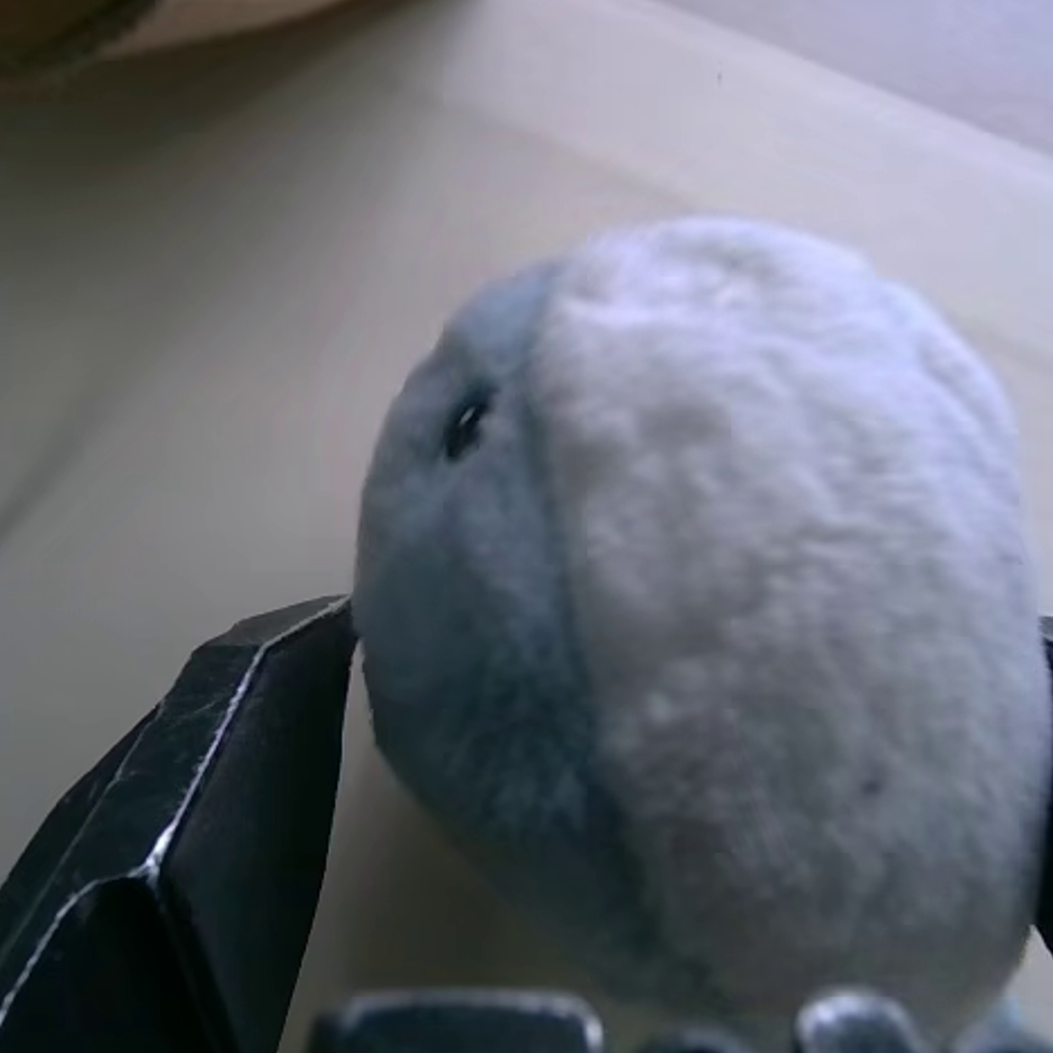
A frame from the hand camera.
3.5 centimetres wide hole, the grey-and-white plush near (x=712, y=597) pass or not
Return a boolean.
False
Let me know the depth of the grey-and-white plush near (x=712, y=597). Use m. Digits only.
0.064
